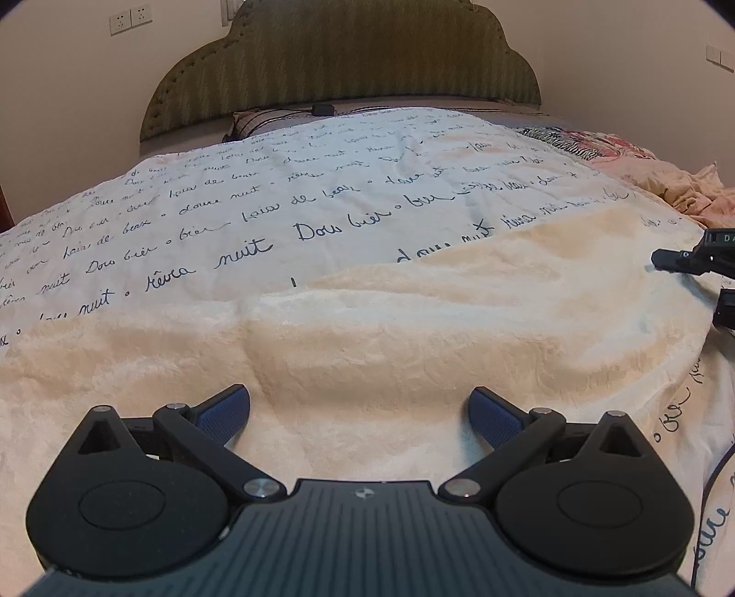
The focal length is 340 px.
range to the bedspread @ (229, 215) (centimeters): 29.1
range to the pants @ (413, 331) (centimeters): 15.7
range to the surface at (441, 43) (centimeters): 122.4
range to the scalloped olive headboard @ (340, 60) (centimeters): 112.3
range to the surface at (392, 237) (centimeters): 24.7
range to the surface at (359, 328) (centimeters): 15.7
